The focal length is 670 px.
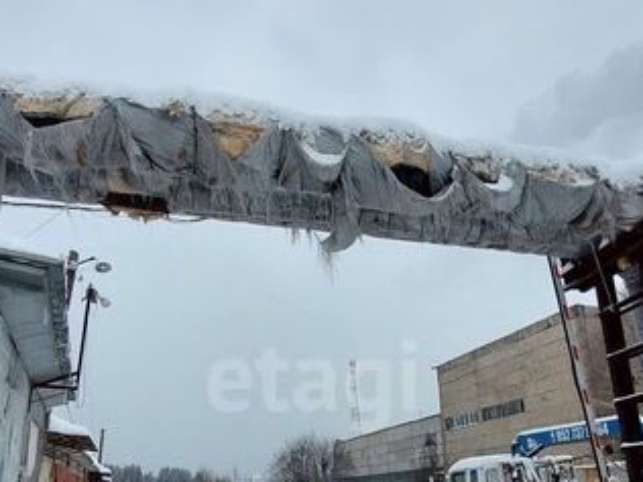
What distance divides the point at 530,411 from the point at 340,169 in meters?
36.4

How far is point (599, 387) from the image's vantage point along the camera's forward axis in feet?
116

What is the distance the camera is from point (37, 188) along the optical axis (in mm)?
4979

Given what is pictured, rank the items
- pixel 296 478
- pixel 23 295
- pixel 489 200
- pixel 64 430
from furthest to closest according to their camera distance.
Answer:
1. pixel 296 478
2. pixel 64 430
3. pixel 489 200
4. pixel 23 295

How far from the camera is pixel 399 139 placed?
17.8 feet

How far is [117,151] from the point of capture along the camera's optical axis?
4.71 m

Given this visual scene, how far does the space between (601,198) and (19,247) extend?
461cm

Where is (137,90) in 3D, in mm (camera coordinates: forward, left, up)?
(4906, 1339, 1093)

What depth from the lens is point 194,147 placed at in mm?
4904

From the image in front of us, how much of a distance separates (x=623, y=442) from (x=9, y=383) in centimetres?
553

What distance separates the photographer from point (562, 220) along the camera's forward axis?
5818 millimetres

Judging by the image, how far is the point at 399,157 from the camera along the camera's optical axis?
5376mm

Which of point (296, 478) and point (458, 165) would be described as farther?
point (296, 478)

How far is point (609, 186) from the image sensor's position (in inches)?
232

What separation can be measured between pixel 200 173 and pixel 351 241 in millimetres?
1368

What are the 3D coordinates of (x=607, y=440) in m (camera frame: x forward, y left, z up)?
(20.54, -8.74, -6.10)

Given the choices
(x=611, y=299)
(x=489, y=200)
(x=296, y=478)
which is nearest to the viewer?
(x=489, y=200)

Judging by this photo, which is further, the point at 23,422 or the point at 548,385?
the point at 548,385

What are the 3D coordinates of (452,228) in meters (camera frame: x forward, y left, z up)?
(5.81, -1.13, 0.10)

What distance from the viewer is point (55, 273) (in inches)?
174

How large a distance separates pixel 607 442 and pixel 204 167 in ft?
65.4

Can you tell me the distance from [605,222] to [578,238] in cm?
31

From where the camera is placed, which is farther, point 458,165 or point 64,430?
point 64,430
